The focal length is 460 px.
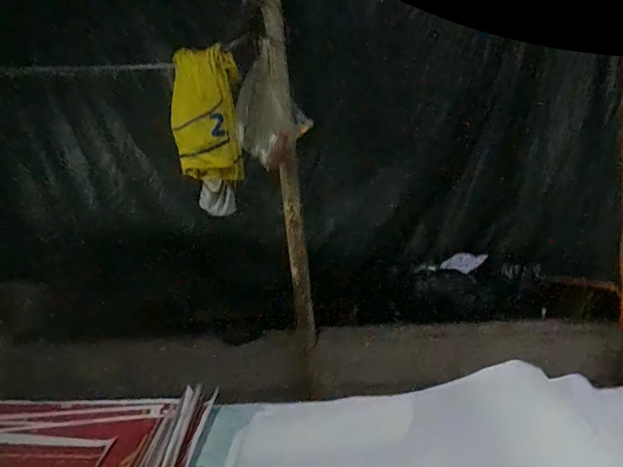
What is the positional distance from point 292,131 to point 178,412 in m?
0.829

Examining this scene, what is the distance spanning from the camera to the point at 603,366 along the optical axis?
5.095ft

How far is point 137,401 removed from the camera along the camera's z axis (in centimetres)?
123.8

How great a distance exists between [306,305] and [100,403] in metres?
0.669

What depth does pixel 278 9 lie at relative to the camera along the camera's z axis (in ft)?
3.971

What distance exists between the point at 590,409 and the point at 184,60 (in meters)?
1.315

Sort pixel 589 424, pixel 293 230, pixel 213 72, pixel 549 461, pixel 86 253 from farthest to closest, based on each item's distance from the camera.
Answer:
1. pixel 293 230
2. pixel 213 72
3. pixel 86 253
4. pixel 589 424
5. pixel 549 461

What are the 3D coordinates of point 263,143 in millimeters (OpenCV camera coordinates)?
(-143, -268, 1369)

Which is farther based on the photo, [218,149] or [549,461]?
[218,149]

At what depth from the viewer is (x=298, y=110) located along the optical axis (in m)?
1.400

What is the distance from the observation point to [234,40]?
1269mm

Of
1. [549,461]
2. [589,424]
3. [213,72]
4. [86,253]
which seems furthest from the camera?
[213,72]

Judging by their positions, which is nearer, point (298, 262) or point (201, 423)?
point (201, 423)

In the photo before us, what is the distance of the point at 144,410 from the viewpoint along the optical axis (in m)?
1.223

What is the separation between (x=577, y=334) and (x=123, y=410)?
1527 millimetres

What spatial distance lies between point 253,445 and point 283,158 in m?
0.814

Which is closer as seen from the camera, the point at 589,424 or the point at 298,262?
the point at 589,424

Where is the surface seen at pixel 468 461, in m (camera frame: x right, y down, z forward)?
(0.280, 0.406, 0.808)

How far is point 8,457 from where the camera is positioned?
1.068m

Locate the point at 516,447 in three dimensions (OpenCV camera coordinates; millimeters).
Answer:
(368, 386, 814)

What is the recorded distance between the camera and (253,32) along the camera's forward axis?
50.43 inches

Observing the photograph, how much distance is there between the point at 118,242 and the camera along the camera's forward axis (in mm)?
1028

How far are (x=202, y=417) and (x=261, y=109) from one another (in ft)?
2.744
